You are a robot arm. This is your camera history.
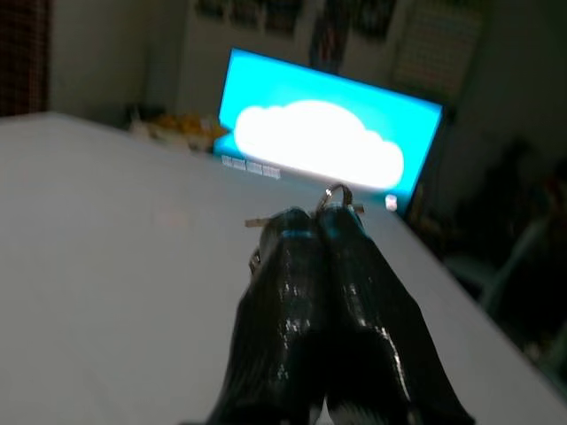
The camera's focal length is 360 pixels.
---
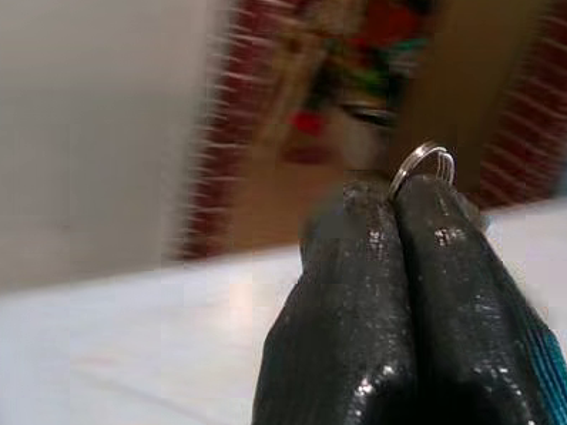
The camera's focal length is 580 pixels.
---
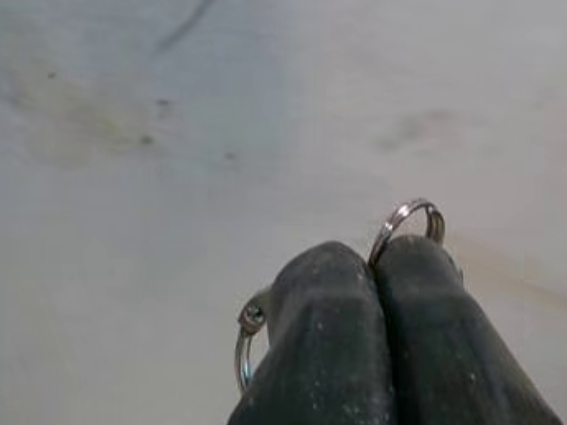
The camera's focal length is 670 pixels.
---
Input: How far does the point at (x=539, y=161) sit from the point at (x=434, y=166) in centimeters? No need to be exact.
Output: 6cm.
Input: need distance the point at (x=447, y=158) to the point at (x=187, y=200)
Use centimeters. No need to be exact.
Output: 16cm.
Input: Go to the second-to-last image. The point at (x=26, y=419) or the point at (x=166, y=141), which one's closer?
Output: The point at (x=26, y=419).
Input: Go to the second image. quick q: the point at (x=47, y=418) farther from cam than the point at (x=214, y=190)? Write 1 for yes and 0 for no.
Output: 0
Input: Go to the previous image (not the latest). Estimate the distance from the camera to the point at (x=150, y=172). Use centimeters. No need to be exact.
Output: 81cm.
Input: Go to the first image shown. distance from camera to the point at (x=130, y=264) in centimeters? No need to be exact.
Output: 33cm.
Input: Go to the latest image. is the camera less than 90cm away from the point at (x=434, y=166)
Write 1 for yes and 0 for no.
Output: 1
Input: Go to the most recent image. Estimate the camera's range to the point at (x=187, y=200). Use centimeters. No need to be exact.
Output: 42cm.
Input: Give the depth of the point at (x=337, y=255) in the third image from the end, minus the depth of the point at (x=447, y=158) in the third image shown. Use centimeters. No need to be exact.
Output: -33cm.
